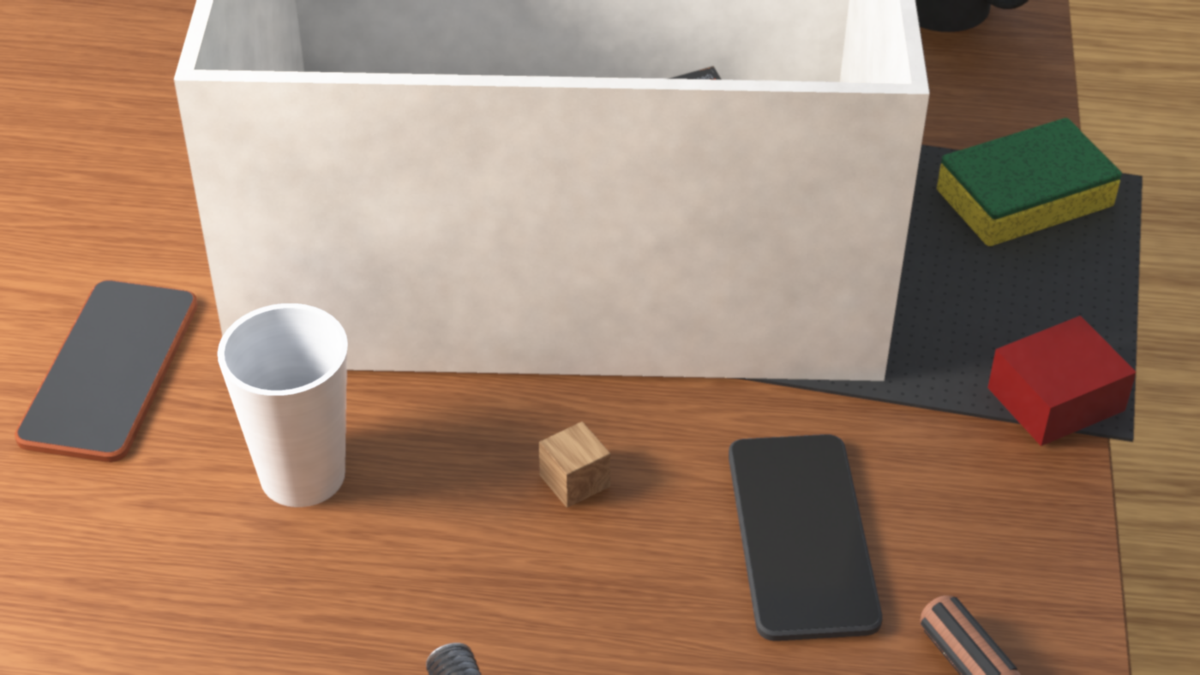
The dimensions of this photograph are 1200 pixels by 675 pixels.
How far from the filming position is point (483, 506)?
1113 millimetres

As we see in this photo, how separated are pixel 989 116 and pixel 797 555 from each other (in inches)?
17.03

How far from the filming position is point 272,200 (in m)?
1.089

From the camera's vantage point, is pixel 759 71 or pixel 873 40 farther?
pixel 759 71

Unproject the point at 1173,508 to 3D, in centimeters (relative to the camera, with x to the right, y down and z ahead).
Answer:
(68.7, 20.5, 232.7)

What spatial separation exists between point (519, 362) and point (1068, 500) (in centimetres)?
33.4

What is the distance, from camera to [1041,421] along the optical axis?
113.3 centimetres

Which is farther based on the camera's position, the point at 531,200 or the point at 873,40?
the point at 873,40

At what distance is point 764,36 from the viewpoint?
135.8 cm

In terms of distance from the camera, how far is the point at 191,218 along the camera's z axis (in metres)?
1.287

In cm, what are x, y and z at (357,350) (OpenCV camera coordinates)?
(-14.6, 0.8, 117.3)

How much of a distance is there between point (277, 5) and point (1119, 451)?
1447 mm

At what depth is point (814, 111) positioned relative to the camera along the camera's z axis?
3.396 feet

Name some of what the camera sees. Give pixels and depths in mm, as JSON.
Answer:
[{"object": "cup", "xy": [295, 419], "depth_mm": 1048}, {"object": "block", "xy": [1061, 380], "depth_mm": 1135}]

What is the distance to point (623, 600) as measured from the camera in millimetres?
1066

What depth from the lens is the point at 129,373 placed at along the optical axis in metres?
1.175

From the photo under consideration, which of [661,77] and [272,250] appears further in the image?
[661,77]

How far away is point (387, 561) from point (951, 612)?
0.311 metres
